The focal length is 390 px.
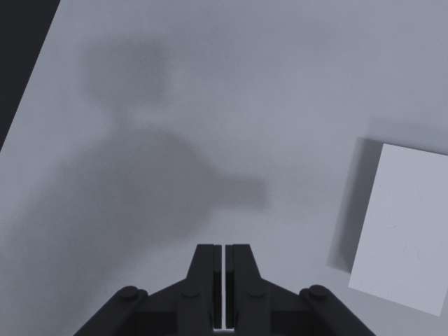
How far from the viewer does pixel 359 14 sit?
0.22 meters

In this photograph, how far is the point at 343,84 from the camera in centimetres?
22.5

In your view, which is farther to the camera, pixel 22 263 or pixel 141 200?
pixel 22 263

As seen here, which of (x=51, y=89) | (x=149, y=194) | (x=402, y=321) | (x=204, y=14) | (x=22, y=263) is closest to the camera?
(x=402, y=321)

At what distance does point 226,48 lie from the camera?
24.9cm

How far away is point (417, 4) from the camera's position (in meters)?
0.21

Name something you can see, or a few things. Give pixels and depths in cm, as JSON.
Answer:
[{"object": "block", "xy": [406, 231], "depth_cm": 19.6}]

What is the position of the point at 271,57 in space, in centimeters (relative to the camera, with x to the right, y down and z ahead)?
(2.9, -6.7, 23.9)

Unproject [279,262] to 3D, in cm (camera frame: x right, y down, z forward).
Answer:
(3.5, 5.9, 24.3)

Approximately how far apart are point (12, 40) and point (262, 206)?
1.55 metres

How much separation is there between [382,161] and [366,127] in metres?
0.03

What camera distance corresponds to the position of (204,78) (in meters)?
0.26

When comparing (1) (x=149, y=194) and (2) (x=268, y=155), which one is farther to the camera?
(1) (x=149, y=194)

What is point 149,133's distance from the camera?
0.27 m

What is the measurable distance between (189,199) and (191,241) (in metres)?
0.03

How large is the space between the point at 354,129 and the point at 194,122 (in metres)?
0.10

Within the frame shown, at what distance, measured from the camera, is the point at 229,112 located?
0.25 metres

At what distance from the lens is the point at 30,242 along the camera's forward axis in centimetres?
31.9
